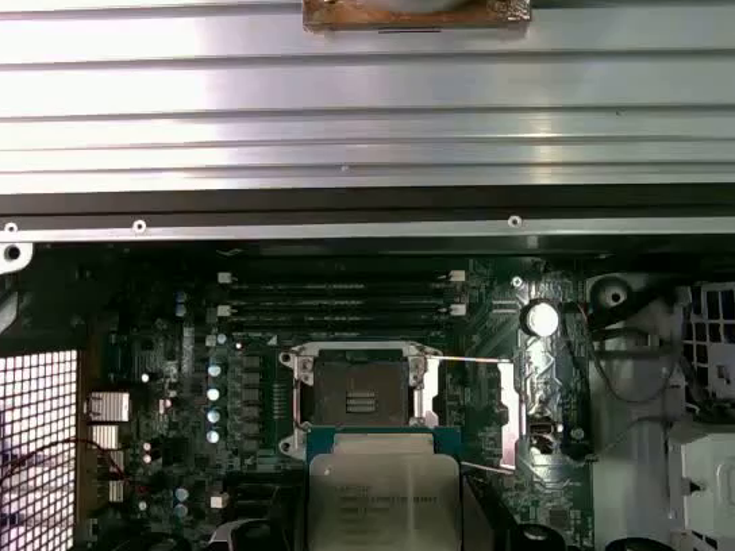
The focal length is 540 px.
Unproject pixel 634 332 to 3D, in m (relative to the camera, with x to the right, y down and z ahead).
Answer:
(0.175, 0.038, 0.358)

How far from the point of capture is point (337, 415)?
0.333 meters

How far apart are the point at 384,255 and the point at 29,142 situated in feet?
0.893

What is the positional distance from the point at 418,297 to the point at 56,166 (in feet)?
0.900

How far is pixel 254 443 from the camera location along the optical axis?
0.328 m

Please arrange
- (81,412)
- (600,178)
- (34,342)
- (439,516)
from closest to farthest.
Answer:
(439,516) < (34,342) < (81,412) < (600,178)

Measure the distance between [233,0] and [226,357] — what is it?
0.255 meters

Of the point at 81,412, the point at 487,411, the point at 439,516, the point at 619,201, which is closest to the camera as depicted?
the point at 439,516

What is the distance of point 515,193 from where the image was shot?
19.5cm

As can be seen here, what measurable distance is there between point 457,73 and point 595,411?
0.812 feet

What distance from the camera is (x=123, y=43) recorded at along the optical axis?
0.380 m

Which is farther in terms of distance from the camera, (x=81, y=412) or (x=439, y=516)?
(x=81, y=412)

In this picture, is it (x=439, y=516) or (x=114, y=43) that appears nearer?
(x=439, y=516)

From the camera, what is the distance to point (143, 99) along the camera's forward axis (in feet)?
1.240

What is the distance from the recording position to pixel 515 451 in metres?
0.336

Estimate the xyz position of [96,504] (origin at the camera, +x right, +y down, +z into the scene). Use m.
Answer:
(-0.163, 0.138, 0.312)

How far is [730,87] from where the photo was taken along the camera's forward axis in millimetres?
377

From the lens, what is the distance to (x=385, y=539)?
130 millimetres

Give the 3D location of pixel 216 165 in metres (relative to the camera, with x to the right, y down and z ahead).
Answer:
(-0.106, -0.078, 0.374)

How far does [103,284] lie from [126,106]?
0.162m

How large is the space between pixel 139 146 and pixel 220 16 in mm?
111

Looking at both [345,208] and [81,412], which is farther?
[81,412]

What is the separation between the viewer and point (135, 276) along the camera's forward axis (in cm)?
34.4
